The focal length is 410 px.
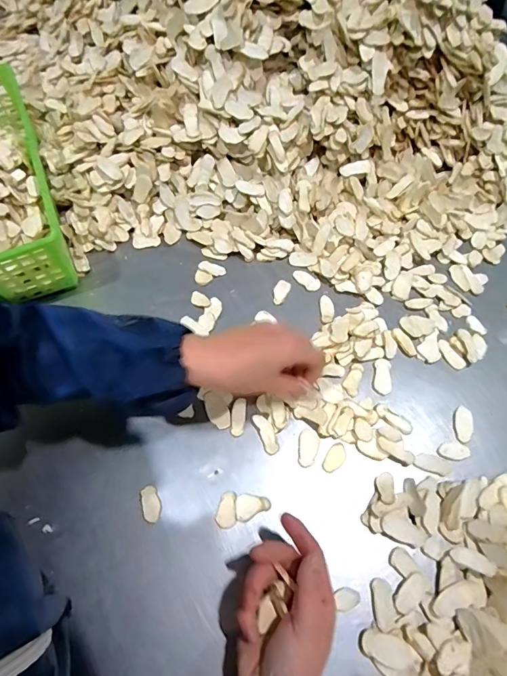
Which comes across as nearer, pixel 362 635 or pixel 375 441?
pixel 362 635

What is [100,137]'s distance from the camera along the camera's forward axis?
54.8 cm

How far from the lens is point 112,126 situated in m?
0.556

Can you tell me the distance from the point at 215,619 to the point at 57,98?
706 millimetres

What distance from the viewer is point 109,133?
0.552 meters

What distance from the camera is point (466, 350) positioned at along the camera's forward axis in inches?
19.28

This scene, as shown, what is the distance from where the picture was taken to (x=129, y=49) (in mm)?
540

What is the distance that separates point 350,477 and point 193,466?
0.540ft

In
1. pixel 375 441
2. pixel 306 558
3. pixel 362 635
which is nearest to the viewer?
pixel 306 558

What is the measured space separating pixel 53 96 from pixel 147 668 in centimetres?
73.1

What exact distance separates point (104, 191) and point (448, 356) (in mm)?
488

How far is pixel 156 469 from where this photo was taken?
41.9 centimetres

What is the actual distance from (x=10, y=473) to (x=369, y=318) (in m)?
0.430

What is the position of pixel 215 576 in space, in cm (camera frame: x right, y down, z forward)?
(-3.6, 22.3, 37.9)

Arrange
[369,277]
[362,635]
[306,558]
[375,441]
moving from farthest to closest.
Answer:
[369,277]
[375,441]
[362,635]
[306,558]

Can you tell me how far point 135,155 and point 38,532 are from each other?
0.455 m

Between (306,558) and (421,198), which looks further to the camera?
(421,198)

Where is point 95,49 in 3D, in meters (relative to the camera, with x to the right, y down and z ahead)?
(-0.230, -0.420, 0.591)

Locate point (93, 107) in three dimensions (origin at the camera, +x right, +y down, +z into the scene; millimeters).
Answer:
(-226, -326, 574)

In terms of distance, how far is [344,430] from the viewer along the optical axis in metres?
0.438

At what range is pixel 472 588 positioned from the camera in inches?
14.67

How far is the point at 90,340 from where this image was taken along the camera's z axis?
1.087 ft

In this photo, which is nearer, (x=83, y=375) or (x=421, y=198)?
(x=83, y=375)
